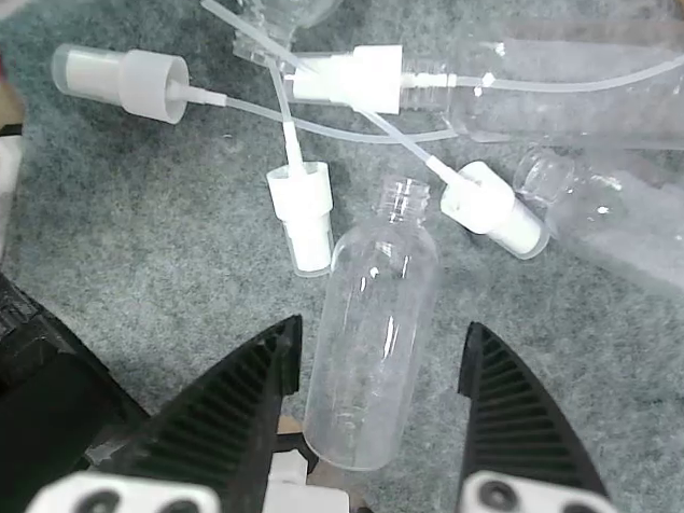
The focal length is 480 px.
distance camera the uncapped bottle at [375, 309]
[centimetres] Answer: 20.9 centimetres.
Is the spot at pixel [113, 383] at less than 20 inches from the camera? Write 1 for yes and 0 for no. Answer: 1
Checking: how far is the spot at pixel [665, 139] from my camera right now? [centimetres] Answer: 19.4 centimetres.
